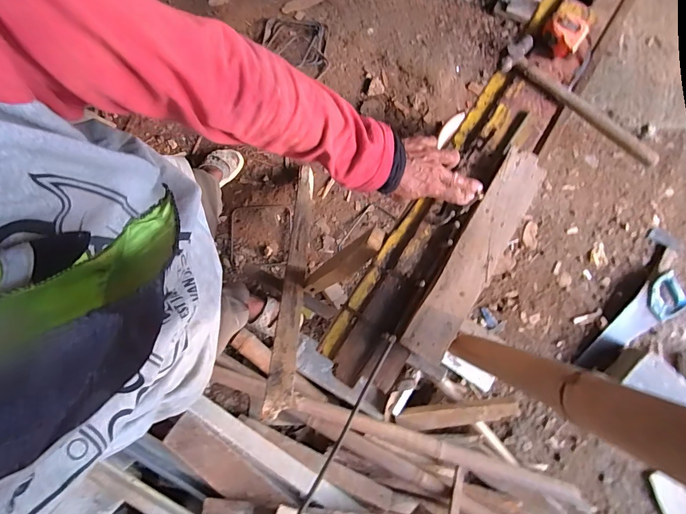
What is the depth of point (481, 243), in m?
0.515
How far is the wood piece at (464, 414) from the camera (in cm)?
114.1
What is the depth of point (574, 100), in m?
0.560
